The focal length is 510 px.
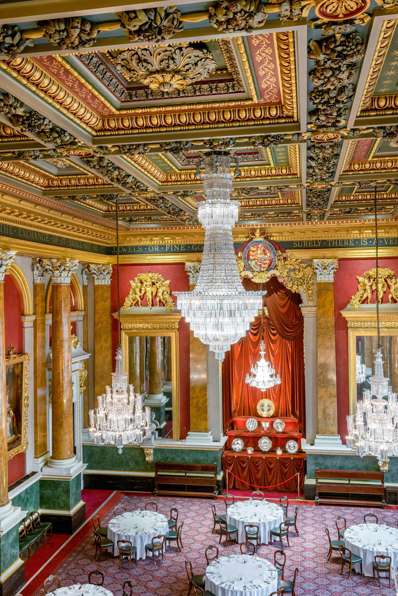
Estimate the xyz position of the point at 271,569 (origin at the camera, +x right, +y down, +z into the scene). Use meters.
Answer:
(1.16, 4.32, 8.09)

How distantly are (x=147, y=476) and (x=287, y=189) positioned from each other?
8.53 m

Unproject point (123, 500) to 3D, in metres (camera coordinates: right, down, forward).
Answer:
(-1.85, 4.96, 12.45)

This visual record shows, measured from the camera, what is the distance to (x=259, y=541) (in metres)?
10.0

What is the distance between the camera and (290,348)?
1332cm

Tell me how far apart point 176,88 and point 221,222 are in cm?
186

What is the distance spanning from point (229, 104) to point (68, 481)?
29.4 ft

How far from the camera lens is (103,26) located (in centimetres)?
296

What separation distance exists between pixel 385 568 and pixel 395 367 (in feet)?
15.3

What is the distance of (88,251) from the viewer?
1212cm

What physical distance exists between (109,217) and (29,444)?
205 inches

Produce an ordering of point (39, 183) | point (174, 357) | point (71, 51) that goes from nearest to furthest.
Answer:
point (71, 51) < point (39, 183) < point (174, 357)

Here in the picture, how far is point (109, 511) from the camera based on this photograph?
38.9 ft

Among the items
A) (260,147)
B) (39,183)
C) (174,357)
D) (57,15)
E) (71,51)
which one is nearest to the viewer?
(57,15)

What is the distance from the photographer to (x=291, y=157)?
6670mm

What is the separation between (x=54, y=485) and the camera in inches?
429

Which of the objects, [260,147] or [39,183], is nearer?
[260,147]

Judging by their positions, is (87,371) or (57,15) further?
(87,371)

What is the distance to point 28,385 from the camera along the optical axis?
11.0m

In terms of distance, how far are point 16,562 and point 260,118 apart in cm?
812

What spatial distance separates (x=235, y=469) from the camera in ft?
42.6

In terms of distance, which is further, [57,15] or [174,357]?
[174,357]

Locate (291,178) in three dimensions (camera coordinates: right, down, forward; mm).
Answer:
(1370, -1780, 7486)
